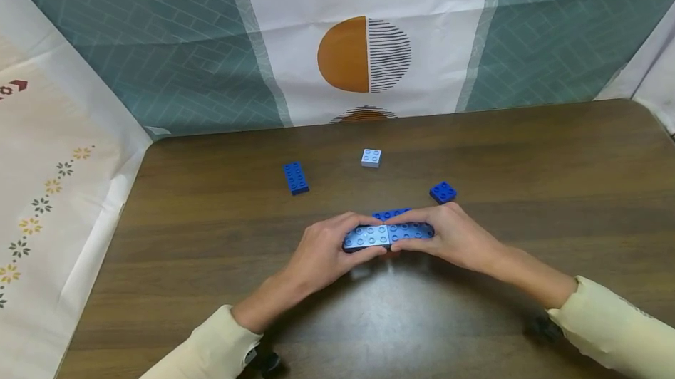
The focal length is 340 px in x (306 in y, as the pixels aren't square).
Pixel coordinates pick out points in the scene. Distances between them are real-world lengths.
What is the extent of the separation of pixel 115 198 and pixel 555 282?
2.368 ft

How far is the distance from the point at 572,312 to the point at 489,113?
17.39 inches

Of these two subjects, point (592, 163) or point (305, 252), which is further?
point (592, 163)

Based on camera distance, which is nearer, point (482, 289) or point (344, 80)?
point (482, 289)

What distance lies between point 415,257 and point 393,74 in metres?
0.338

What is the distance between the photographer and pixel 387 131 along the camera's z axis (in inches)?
26.37

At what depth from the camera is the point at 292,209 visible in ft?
1.967

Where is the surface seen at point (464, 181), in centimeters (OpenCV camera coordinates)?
(21.9, -1.5, 57.3)

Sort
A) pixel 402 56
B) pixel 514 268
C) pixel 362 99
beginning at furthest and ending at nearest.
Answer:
pixel 362 99 > pixel 402 56 > pixel 514 268

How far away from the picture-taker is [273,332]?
0.494 m

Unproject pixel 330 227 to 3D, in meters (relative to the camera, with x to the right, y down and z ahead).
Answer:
(-0.009, 0.054, 0.438)

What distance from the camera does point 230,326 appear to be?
15.80 inches

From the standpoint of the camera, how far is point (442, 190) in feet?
1.805

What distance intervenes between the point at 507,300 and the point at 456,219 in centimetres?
17.7

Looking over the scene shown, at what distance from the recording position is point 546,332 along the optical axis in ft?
1.255

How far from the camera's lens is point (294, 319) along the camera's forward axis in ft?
1.642

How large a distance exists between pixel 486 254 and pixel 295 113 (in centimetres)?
44.7

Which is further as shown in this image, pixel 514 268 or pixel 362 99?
pixel 362 99

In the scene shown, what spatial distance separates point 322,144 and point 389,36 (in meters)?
0.259

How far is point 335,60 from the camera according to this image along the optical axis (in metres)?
0.543

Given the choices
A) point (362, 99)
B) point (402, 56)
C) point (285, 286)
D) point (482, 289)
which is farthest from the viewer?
point (362, 99)

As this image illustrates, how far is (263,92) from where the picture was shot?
60.8 centimetres

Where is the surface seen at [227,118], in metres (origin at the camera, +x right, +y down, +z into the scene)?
(-0.217, -0.155, 0.664)
